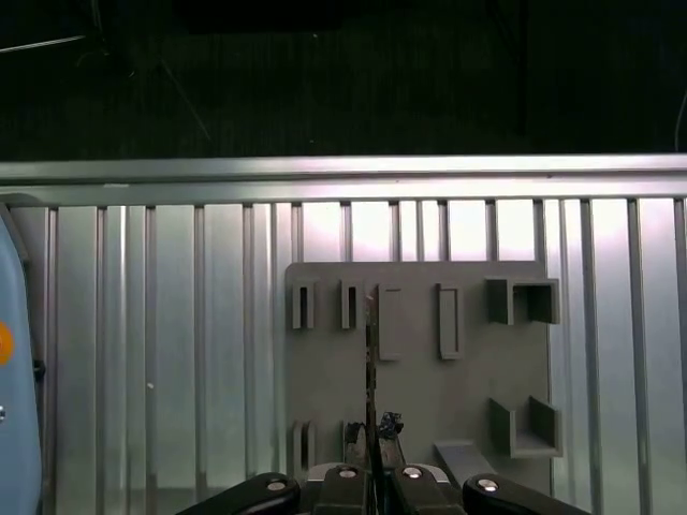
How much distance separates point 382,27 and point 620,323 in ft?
3.468

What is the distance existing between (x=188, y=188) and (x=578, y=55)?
1.219 metres

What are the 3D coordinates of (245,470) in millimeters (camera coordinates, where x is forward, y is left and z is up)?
(336, 78, -166)

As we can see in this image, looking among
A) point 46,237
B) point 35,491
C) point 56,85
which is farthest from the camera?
point 56,85

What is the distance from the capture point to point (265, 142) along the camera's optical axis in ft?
3.671

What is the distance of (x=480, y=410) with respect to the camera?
334 millimetres

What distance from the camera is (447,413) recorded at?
1.094 ft

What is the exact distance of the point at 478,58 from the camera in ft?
3.735

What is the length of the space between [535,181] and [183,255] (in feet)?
0.965

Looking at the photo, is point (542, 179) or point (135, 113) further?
point (135, 113)

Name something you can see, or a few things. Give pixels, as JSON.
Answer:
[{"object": "ram", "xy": [371, 364]}]

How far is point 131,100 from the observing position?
3.675ft

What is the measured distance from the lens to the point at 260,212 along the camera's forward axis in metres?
0.344

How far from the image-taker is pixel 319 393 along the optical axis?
13.11 inches

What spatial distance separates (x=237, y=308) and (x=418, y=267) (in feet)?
0.484

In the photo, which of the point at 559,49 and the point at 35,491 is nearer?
the point at 35,491

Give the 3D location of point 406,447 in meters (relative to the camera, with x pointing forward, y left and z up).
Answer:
(0.333, -0.049, -0.146)

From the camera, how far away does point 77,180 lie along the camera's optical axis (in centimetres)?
34.2
